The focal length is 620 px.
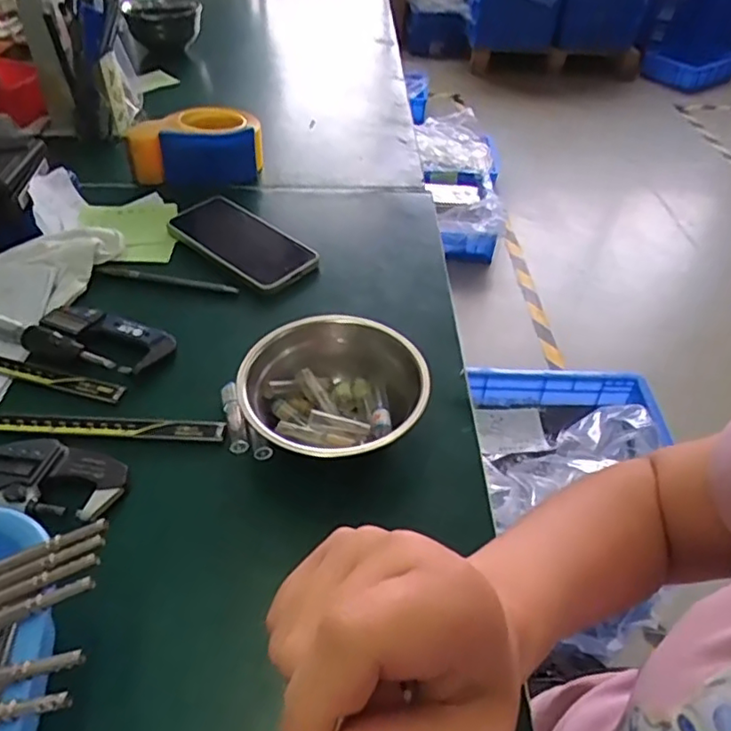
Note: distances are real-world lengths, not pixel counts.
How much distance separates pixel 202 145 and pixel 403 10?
171.3 cm

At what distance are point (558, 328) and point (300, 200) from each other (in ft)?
3.82

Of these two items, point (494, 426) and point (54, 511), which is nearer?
point (54, 511)

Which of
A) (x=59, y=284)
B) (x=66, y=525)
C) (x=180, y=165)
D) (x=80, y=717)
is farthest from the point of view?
(x=180, y=165)

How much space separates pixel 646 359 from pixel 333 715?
1659 mm

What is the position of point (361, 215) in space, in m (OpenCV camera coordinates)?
(-0.004, -0.156, 0.642)

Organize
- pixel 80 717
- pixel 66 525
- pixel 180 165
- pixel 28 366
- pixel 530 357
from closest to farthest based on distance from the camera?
1. pixel 80 717
2. pixel 66 525
3. pixel 28 366
4. pixel 180 165
5. pixel 530 357

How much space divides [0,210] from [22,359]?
156 mm

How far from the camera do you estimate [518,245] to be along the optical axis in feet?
5.77

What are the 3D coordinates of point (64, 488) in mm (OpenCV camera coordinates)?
(-191, 78, 392)

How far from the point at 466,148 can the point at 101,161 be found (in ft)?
4.28

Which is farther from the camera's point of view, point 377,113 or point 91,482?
point 377,113

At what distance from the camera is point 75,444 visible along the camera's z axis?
0.42 meters

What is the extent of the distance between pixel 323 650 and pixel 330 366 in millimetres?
322

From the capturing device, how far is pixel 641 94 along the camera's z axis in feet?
6.44

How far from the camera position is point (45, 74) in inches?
27.03

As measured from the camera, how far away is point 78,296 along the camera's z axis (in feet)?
1.77

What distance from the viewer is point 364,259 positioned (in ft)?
1.95

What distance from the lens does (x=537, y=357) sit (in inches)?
61.28

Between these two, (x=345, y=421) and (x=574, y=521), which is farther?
(x=345, y=421)

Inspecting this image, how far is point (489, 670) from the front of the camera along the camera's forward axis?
175mm

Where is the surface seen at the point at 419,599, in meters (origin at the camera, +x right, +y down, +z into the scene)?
(0.014, 0.060, 0.158)

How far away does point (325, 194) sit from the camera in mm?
671
